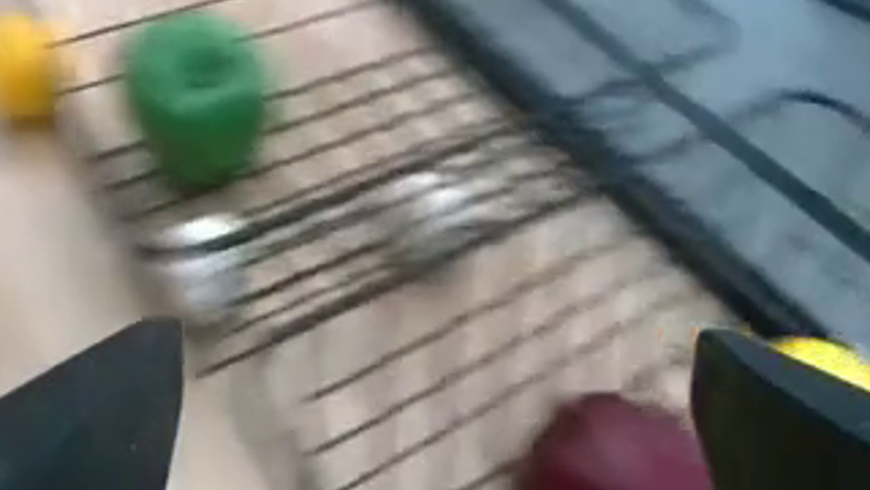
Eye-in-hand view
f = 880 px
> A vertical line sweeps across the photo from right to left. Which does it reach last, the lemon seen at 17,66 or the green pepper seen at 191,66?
The lemon
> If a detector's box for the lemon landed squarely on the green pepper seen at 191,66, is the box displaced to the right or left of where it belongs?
Right
